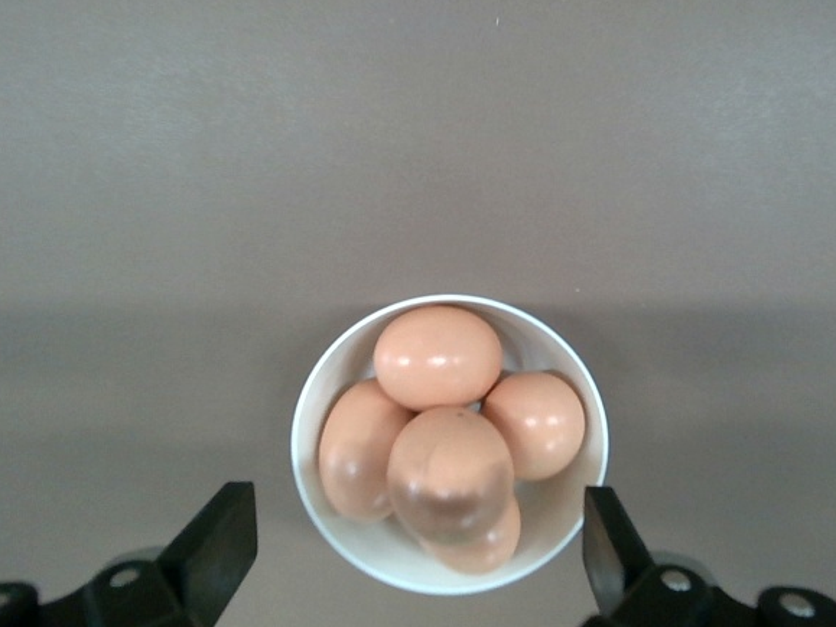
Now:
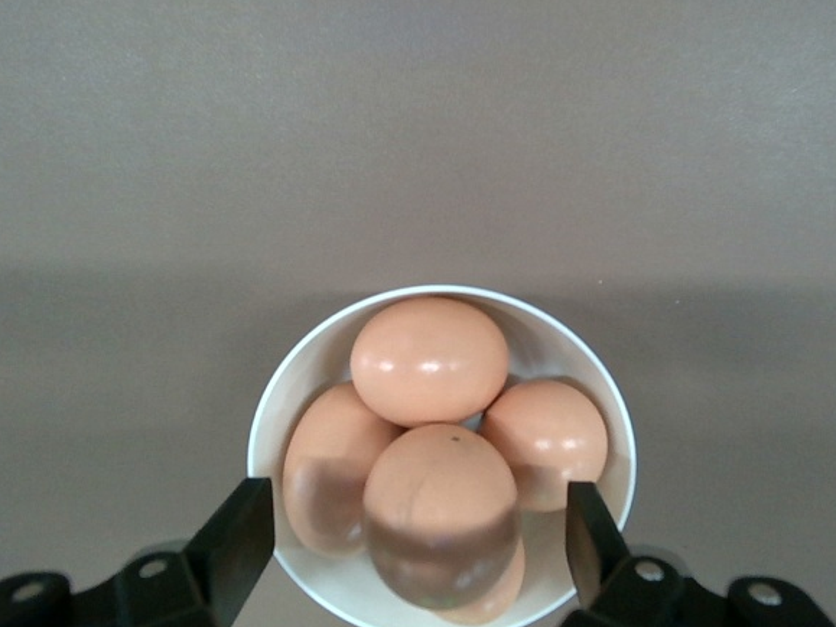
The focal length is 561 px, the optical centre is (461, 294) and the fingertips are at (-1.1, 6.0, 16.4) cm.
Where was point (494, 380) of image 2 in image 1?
[491, 371]
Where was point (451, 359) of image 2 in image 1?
[455, 354]
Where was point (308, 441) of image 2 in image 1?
[339, 426]
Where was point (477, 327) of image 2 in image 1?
[476, 329]
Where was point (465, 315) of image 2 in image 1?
[466, 319]
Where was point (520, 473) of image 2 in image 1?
[513, 446]
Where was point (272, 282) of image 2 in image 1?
[303, 298]
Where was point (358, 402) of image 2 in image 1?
[380, 393]
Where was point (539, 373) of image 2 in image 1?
[529, 368]
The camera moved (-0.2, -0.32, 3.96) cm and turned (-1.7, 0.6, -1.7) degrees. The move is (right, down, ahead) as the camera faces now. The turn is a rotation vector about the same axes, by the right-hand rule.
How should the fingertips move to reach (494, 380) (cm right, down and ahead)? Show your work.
Same point in image 1: (491, 371)
Lens distortion: small
Without the rotation = (491, 371) rotated by (1.7, -0.6, 1.7) degrees = (483, 355)
Disparity in y = 355 - 380 = -25 px
Pixels from centre = 355 - 294 = 61 px
Depth = (focal length * move down - pixels from centre * move ahead) / disparity = (561 * (-0.32) - 61 * 3.96) / (-25) = (-179.52 - 241.56) / (-25) = -421.08 / (-25) = 16.8 cm
Right of the camera = (x - centre x) * depth / focal length = (494 - 461) * 16.8 / 561 = 1.0 cm
Down from the camera = (y - centre y) * depth / focal length = (380 - 294) * 16.8 / 561 = 2.6 cm
Offset = (right, down, depth) - fingertips = (1.0, 2.6, 16.8) - (-1.1, 6.0, 16.4) = (2.1, -3.4, 0.4) cm
Between the fingers? no
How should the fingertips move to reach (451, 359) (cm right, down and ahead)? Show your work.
Same point in image 1: (455, 354)
Lens distortion: small
Without the rotation = (455, 354) rotated by (1.7, -0.6, 1.7) degrees = (448, 337)
Disparity in y = 337 - 359 = -22 px
Pixels from centre = 337 - 294 = 43 px
Depth = (focal length * move down - pixels from centre * move ahead) / disparity = (561 * (-0.32) - 43 * 3.96) / (-22) = (-179.52 - 170.28) / (-22) = -349.8 / (-22) = 15.9 cm
Right of the camera = (x - centre x) * depth / focal length = (451 - 461) * 15.9 / 561 = -0.3 cm
Down from the camera = (y - centre y) * depth / focal length = (359 - 294) * 15.9 / 561 = 1.8 cm
Offset = (right, down, depth) - fingertips = (-0.3, 1.8, 15.9) - (-1.1, 6.0, 16.4) = (0.8, -4.2, -0.5) cm
Between the fingers? no
